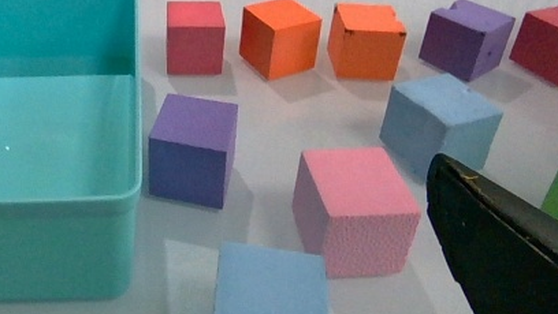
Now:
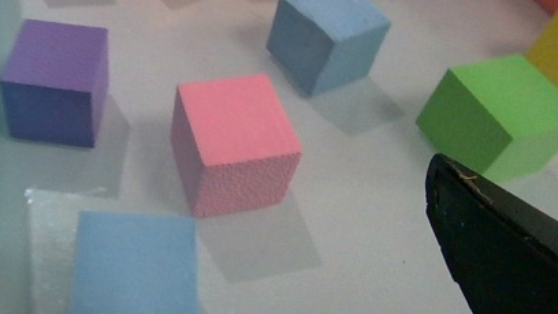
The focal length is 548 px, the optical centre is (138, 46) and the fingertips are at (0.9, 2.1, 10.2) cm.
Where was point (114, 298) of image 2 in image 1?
[254, 311]
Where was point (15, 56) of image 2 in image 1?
[160, 120]
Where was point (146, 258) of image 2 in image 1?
[281, 283]
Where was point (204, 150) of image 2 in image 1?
[328, 203]
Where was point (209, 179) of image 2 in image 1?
[334, 232]
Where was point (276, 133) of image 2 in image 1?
[395, 195]
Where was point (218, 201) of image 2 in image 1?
[340, 259]
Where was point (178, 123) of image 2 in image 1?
[302, 185]
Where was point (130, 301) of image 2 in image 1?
out of view
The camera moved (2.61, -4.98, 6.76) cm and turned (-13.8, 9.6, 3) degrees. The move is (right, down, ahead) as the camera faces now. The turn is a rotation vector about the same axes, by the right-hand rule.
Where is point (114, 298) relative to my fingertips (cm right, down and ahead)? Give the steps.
In image 1: (254, 311)
Lens distortion: small
Corrected for the turn = (254, 311) rotated by (13.8, -9.6, -3) degrees = (164, 155)
Shift in y = 155 - 298 = -143 px
Pixels from centre = 155 - 46 = 109 px
Depth = (focal length * move down - pixels from centre * move ahead) / shift = (548 * (-4.98) - 109 * 6.76) / (-143) = (-2729.04 - 736.84) / (-143) = -3465.88 / (-143) = 24.2 cm
Right of the camera = (x - centre x) * depth / focal length = (114 - 138) * 24.2 / 548 = -1.1 cm
Down from the camera = (y - centre y) * depth / focal length = (298 - 46) * 24.2 / 548 = 11.1 cm
Offset = (right, down, depth) - fingertips = (-1.1, 11.1, 24.2) - (0.9, 2.1, 10.2) = (-2.0, 9.0, 14.0) cm
Between the fingers? no
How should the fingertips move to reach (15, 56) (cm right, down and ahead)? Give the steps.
In image 1: (160, 120)
Lens distortion: small
Corrected for the turn = (160, 120) rotated by (13.8, -9.6, -3) degrees = (68, -12)
Shift in y = -12 - 56 = -68 px
Pixels from centre = -12 - 46 = -58 px
Depth = (focal length * move down - pixels from centre * move ahead) / shift = (548 * (-4.98) - (-58) * 6.76) / (-68) = (-2729.04 - (-392.08)) / (-68) = -2336.96 / (-68) = 34.4 cm
Right of the camera = (x - centre x) * depth / focal length = (15 - 138) * 34.4 / 548 = -7.7 cm
Down from the camera = (y - centre y) * depth / focal length = (56 - 46) * 34.4 / 548 = 0.6 cm
Offset = (right, down, depth) - fingertips = (-7.7, 0.6, 34.4) - (0.9, 2.1, 10.2) = (-8.6, -1.5, 24.2) cm
Between the fingers? no
